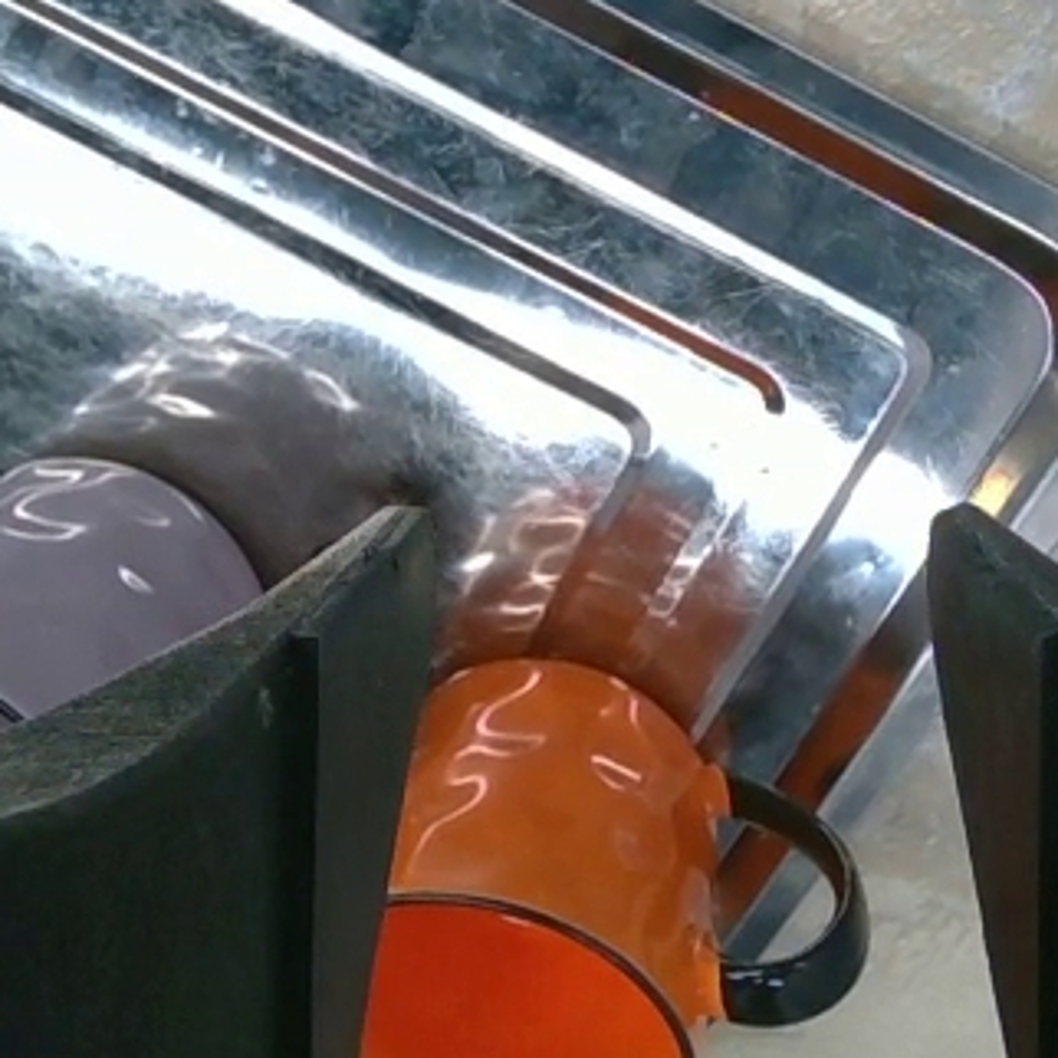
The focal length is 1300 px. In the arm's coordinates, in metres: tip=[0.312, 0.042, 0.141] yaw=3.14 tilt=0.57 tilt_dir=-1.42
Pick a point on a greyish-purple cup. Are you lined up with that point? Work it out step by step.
Greyish-purple cup: at (70, 570)
Where the gripper would land: (745, 264)
Error right in the image ≈ -0.132 m
Error up in the image ≈ -0.053 m
Image right, in the arm's axes = (cos(yaw), sin(yaw)) = (cos(3.14), sin(3.14)) = (-1.000, 0.002)
Image up, in the arm's axes = (-sin(yaw), cos(yaw)) = (-0.002, -1.000)
Move = error right × image right + error up × image up = -0.132 × (-1.000, 0.002) + (-0.053) × (-0.002, -1.000) = (0.132, 0.053) m
New position = tip + move = (0.312, 0.042) + (0.132, 0.053) = (0.444, 0.095) m
Length of the move = √(0.132² + 0.053²) = 0.142 m
Lined up (within 0.02 m)? 0.142 ≥ 0.02, so no
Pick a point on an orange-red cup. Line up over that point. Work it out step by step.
Orange-red cup: at (553, 974)
Where the gripper would land: (745, 264)
Error right in the image ≈ -0.044 m
Error up in the image ≈ -0.171 m
Image right, in the arm's axes = (cos(yaw), sin(yaw)) = (cos(3.14), sin(3.14)) = (-1.000, 0.002)
Image up, in the arm's axes = (-sin(yaw), cos(yaw)) = (-0.002, -1.000)
Move = error right × image right + error up × image up = -0.044 × (-1.000, 0.002) + (-0.171) × (-0.002, -1.000) = (0.044, 0.171) m
New position = tip + move = (0.312, 0.042) + (0.044, 0.171) = (0.356, 0.213) m
Length of the move = √(0.044² + 0.171²) = 0.177 m
Lined up already (within 0.02 m)? 0.177 ≥ 0.02, so no
